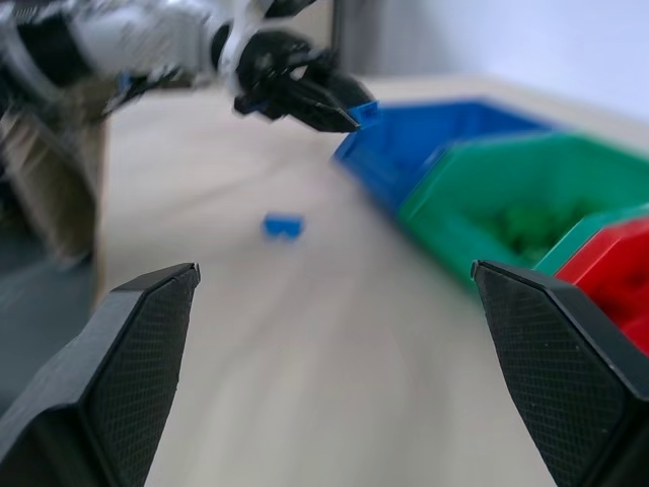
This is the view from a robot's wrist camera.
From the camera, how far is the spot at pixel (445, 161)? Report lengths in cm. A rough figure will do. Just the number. 28
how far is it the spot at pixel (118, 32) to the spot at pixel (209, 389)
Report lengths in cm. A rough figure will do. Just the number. 27
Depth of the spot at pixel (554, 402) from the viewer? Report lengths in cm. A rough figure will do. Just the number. 7
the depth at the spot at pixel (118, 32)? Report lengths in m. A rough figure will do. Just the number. 0.30
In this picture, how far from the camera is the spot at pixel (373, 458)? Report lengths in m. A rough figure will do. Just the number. 0.17
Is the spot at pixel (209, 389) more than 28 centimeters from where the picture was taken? No.
